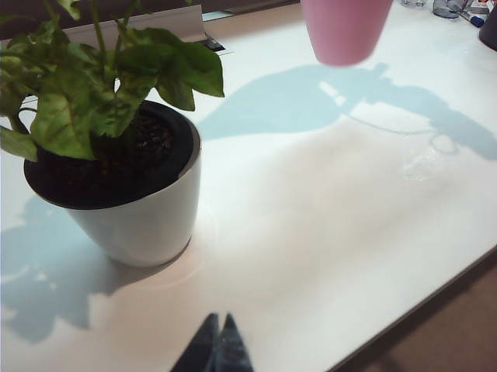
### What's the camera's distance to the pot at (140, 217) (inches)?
10.8 in

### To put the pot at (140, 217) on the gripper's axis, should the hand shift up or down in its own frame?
down

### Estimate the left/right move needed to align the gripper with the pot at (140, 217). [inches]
left: 3.2 in

